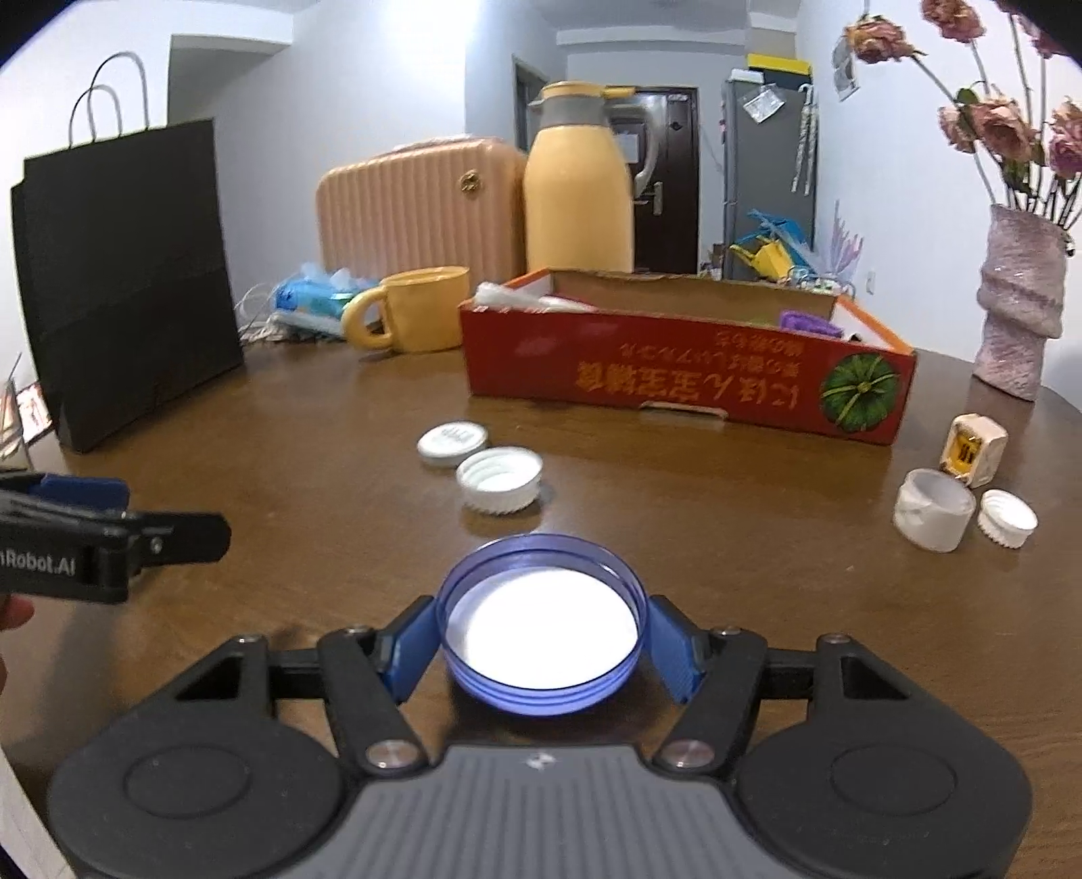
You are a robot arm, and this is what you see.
**Question:** If a robot that mixes up left and right were told to grab the one on the left in this view, which of the white cup-shaped cap at [934, 508] or the ribbed white cap at [498, 479] would it grab?
**Answer:** the white cup-shaped cap

**Question:** If a robot misplaced the white cup-shaped cap at [934, 508] onto the flat white lid at [451, 443]'s location, which direction in the image fixes it, right or left?
**Answer:** right

**Question:** If the arm drove the camera straight at either of the white cup-shaped cap at [934, 508] or the flat white lid at [451, 443] at the same speed, which would leave less time to stop before impact?
**Answer:** the white cup-shaped cap

